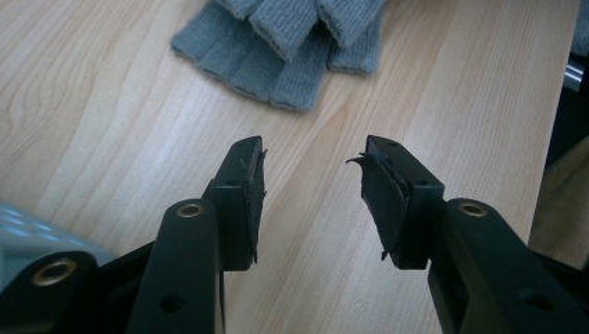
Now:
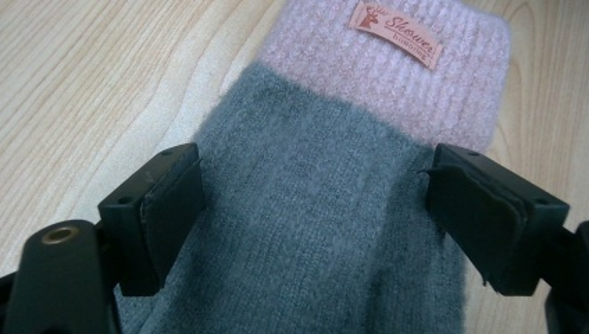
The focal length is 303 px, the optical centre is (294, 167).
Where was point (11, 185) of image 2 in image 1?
out of view
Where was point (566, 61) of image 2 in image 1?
out of view
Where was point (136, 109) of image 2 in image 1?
out of view
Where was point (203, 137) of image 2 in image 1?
out of view
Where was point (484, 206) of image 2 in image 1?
on the gripper
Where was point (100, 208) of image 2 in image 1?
on the gripper
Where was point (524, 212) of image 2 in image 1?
on the gripper
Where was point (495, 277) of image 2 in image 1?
on the gripper
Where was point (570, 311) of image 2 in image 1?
on the gripper
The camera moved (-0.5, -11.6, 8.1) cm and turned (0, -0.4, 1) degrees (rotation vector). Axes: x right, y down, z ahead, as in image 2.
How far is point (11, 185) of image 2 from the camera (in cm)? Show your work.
Same point in image 1: out of view, so can't triangulate
Depth ≈ 11.1 cm
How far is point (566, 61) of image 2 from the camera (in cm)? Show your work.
Same point in image 1: out of view, so can't triangulate
Depth ≈ 14.5 cm
